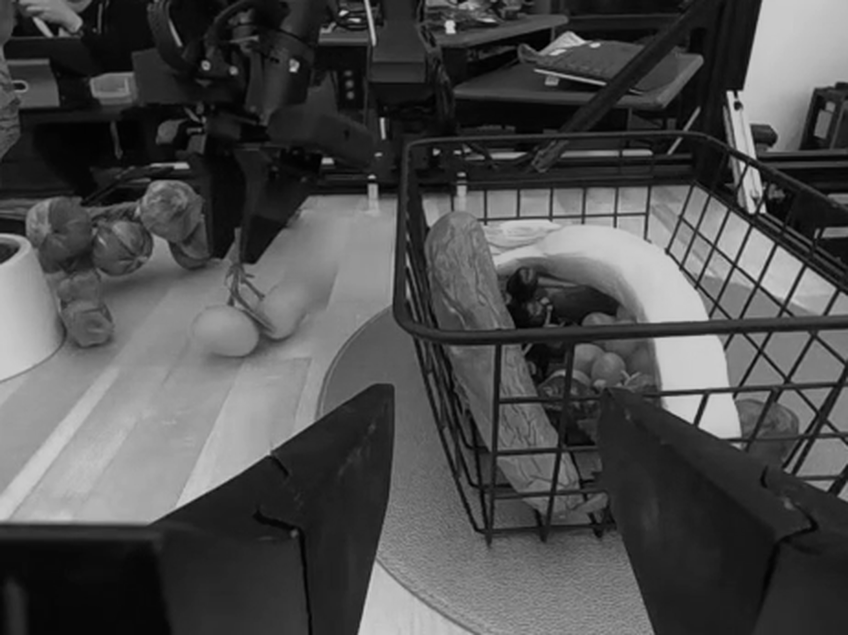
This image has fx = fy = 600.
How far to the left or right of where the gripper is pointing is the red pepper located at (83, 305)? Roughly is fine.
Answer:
271 millimeters to the left.
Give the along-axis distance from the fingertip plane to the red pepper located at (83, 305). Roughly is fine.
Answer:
302 millimeters.
